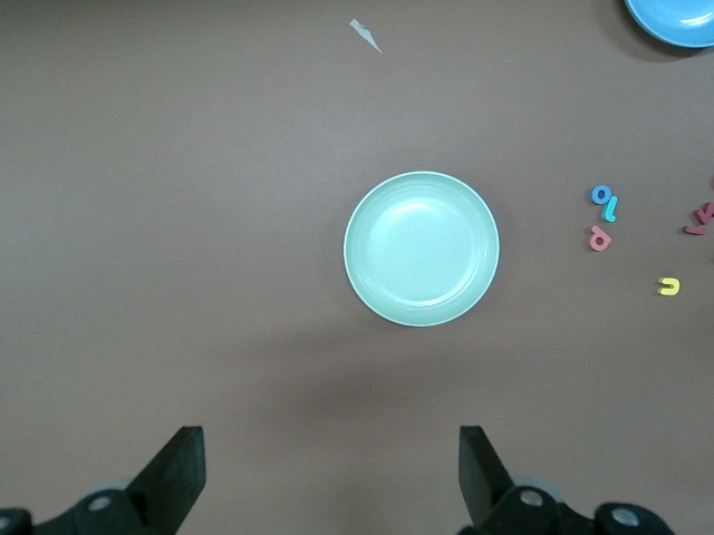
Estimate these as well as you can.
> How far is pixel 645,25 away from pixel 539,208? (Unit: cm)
about 25.0 centimeters
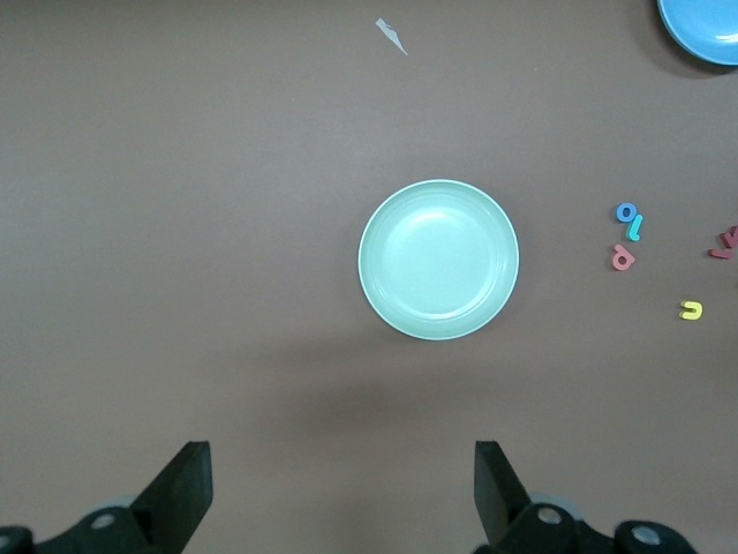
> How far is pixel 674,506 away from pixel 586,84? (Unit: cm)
about 57.7 centimeters
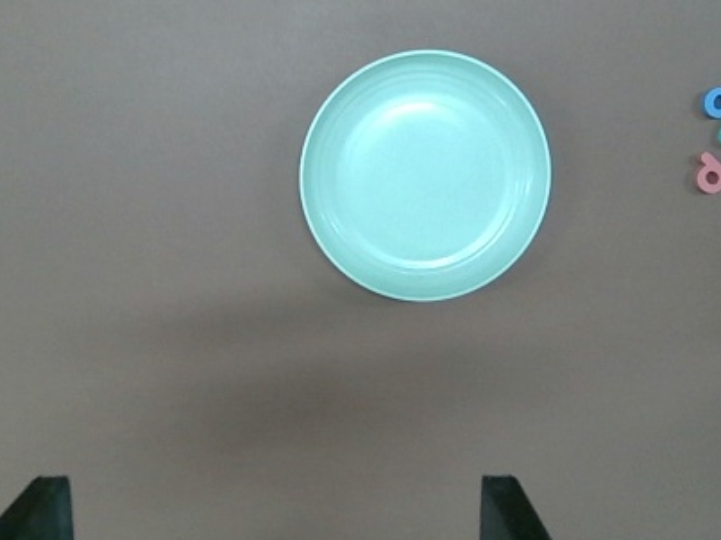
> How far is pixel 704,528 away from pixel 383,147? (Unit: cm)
about 44.3 centimeters
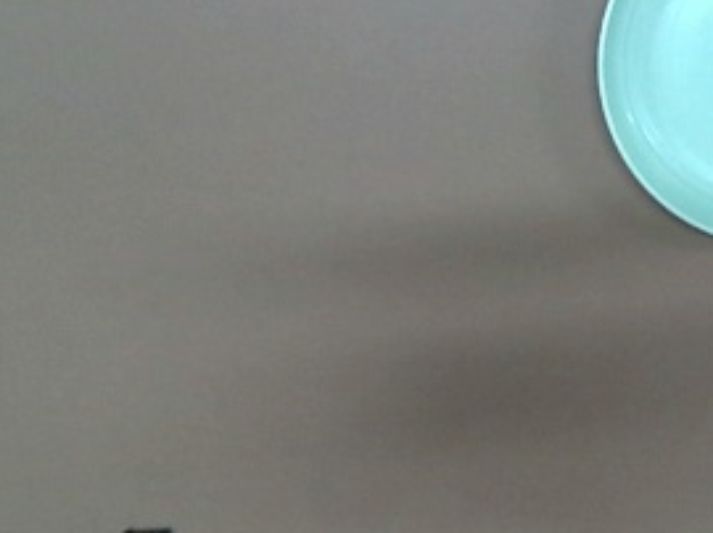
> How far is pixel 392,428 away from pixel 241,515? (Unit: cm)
about 10.7 centimeters
